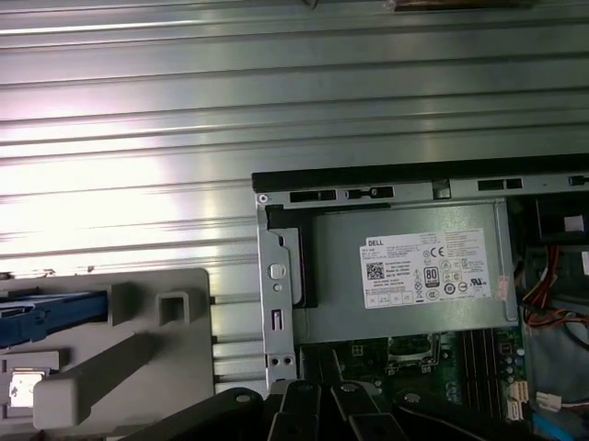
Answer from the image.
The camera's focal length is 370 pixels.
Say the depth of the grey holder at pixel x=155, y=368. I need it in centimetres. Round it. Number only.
36

